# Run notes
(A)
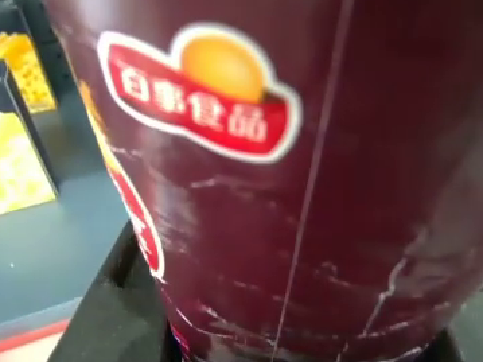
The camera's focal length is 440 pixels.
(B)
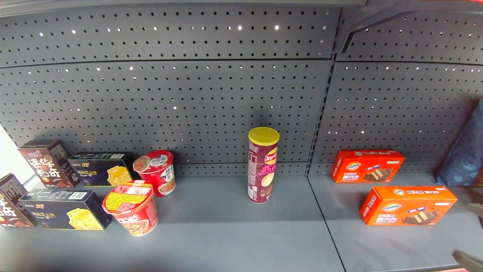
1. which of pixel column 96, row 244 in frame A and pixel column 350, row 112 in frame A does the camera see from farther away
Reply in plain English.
Pixel column 96, row 244 in frame A is more distant.
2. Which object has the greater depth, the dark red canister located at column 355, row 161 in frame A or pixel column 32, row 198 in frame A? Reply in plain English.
Farther: pixel column 32, row 198 in frame A
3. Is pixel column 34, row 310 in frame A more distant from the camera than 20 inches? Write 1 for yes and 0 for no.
0
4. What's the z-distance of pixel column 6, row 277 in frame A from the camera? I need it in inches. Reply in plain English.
That's 11.3 inches.
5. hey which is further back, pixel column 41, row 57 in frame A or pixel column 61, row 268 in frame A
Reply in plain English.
My answer is pixel column 41, row 57 in frame A.
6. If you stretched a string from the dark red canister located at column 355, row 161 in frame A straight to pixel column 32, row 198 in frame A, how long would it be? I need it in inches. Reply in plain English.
Close to 13.2 inches.
